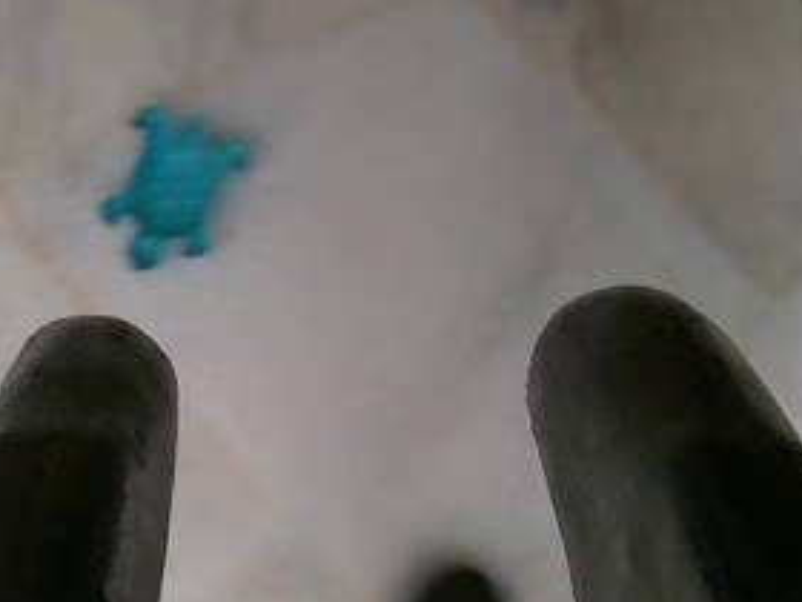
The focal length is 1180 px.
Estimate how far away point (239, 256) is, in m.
0.672
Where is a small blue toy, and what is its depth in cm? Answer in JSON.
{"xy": [179, 182], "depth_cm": 67.2}
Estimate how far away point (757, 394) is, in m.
0.087
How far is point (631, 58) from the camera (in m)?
0.680
